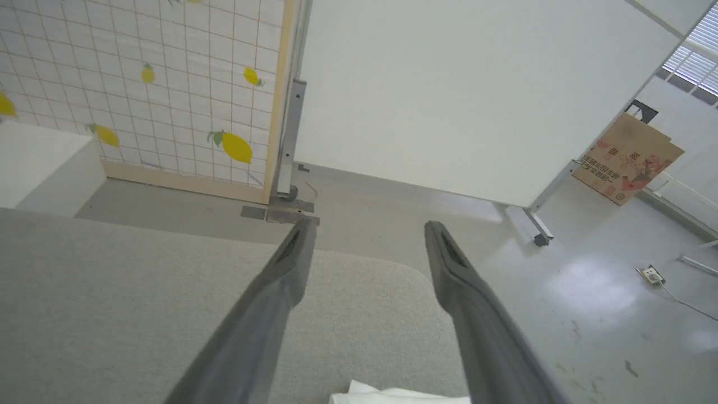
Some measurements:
what depth is point column 622, row 90 at
Answer:
912 mm
what depth is point column 120, row 204 at
Answer:
767 mm
what depth is point column 442, row 133 at
Answer:
993 mm
what depth is point column 438, row 150 at
Answer:
1035 mm
